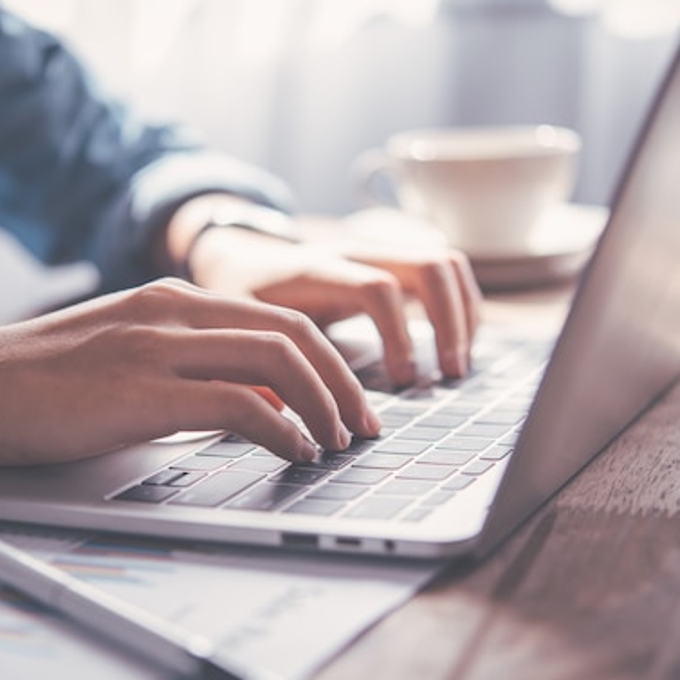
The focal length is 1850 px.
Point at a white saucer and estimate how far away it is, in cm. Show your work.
Location: (505, 264)
Opposite edges: (347, 231), (590, 249)
Apparent size = √((590 − 347)² + (249 − 231)²) = 244 px
Real size ≈ 14.6 cm
Distance = focal length × real size ÷ apparent size = 1850 × 14.6 ÷ 244 = 110.7 cm
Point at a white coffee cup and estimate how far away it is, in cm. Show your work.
Location: (475, 181)
Opposite edges: (358, 179), (572, 181)
Apparent size = √((572 − 358)² + (181 − 179)²) = 214 px
Real size ≈ 12.7 cm
Distance = focal length × real size ÷ apparent size = 1850 × 12.7 ÷ 214 = 109.8 cm
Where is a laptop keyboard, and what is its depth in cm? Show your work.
Location: (381, 464)
Opposite edges: (110, 496), (529, 403)
Apparent size = √((529 − 110)² + (496 − 403)²) = 429 px
Real size ≈ 16.5 cm
Distance = focal length × real size ÷ apparent size = 1850 × 16.5 ÷ 429 = 71.2 cm
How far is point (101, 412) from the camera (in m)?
0.704
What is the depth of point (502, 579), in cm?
62.5
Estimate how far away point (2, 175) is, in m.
1.219
